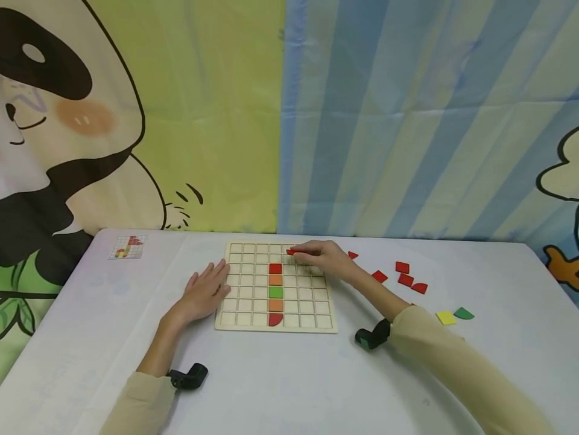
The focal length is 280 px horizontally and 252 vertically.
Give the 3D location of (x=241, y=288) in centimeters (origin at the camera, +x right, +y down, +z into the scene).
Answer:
(-9.6, 15.7, 55.7)

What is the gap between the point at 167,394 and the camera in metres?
0.381

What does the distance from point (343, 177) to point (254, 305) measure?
1.030 ft

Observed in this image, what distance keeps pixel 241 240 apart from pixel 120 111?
14.43 inches

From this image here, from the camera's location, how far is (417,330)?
0.413 metres

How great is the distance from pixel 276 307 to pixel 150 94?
1.472ft

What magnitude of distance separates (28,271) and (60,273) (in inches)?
2.43

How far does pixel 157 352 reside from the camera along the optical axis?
1.295ft

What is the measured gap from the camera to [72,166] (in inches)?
19.69

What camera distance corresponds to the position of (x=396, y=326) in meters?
0.436

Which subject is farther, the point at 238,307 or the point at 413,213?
the point at 413,213

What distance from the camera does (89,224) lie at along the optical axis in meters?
0.641

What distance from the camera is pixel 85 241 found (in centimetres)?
59.2

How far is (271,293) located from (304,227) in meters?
0.177

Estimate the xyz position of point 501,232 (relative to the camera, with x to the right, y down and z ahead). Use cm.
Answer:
(47.8, 3.9, 70.9)

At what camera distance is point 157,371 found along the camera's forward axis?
0.379 metres

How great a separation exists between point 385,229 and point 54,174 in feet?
2.291

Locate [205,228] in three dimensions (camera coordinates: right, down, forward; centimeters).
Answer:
(-20.0, 2.8, 65.1)

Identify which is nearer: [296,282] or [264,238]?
[296,282]

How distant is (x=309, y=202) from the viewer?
0.582m

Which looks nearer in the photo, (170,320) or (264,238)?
(170,320)
